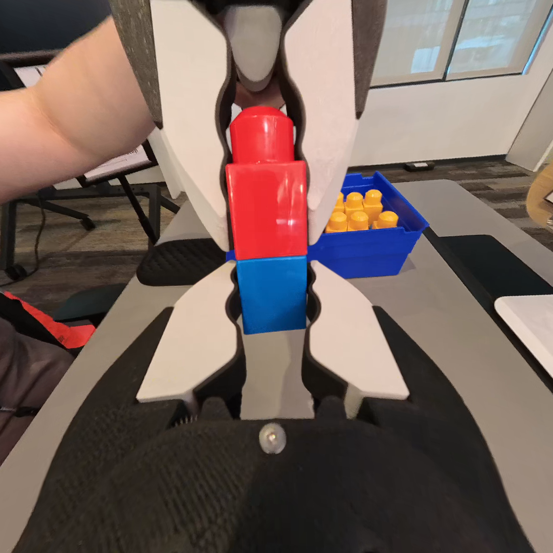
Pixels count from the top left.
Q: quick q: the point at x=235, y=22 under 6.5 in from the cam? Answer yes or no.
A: Yes
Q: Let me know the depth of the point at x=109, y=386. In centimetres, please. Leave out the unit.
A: 6.4
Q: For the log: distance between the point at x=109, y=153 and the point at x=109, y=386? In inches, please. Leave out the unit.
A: 12.7
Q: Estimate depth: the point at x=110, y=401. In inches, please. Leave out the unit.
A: 2.4
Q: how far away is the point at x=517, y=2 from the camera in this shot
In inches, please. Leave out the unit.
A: 75.7
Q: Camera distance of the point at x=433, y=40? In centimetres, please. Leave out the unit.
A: 207.2
